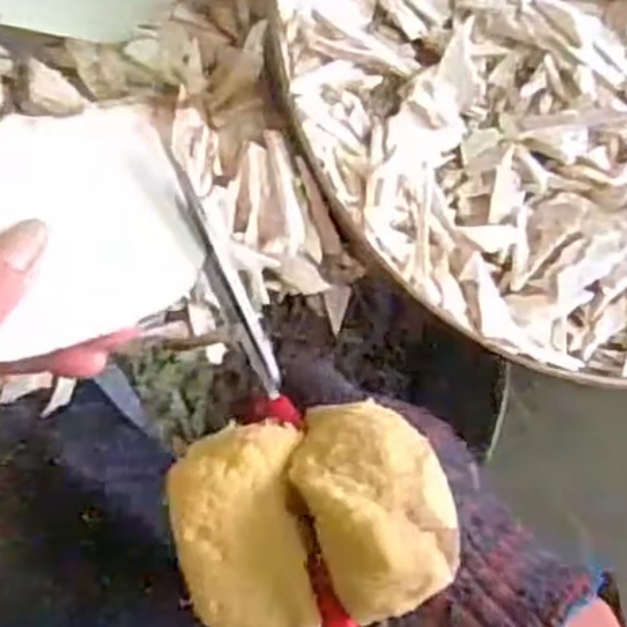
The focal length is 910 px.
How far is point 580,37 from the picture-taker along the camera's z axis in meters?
0.347

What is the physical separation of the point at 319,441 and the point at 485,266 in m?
0.124

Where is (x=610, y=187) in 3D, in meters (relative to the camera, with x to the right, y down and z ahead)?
(0.120, -0.051, 0.357)

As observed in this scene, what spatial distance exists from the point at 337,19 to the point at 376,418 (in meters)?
0.171

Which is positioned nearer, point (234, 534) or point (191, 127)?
point (234, 534)

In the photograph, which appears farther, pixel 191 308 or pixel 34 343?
pixel 191 308

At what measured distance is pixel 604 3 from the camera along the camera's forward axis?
35.4cm

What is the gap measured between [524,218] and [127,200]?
156mm

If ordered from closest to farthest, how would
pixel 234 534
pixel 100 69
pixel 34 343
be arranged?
pixel 234 534, pixel 34 343, pixel 100 69

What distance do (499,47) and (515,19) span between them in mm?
15

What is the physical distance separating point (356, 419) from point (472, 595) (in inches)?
2.50

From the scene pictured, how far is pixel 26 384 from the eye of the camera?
1.185ft

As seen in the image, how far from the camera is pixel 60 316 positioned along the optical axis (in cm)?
30.3

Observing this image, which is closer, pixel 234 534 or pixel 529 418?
pixel 234 534

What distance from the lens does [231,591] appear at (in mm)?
262

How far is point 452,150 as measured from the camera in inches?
14.42

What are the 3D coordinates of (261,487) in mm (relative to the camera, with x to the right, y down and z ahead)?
(-14, 48, 264)

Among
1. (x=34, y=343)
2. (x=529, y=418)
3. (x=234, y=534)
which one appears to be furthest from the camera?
(x=529, y=418)

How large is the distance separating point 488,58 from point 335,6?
0.067 m

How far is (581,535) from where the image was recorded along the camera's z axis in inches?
35.00

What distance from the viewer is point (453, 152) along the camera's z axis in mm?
367

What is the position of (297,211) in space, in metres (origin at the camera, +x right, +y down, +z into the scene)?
(-0.005, -0.038, 0.334)

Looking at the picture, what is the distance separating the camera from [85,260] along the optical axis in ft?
1.007
